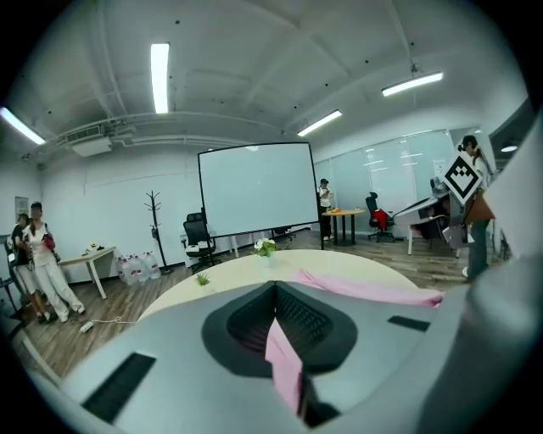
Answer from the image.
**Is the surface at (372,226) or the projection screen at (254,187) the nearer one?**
Pretty sure it's the projection screen at (254,187).

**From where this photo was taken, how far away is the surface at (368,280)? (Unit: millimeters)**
Depth: 379 mm.

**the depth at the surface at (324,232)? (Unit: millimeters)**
Around 3224 mm.

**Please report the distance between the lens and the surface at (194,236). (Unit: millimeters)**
Its depth is about 2355 mm.

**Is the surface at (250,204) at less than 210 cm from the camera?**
yes

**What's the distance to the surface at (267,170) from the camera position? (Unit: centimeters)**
Around 123.2 cm.

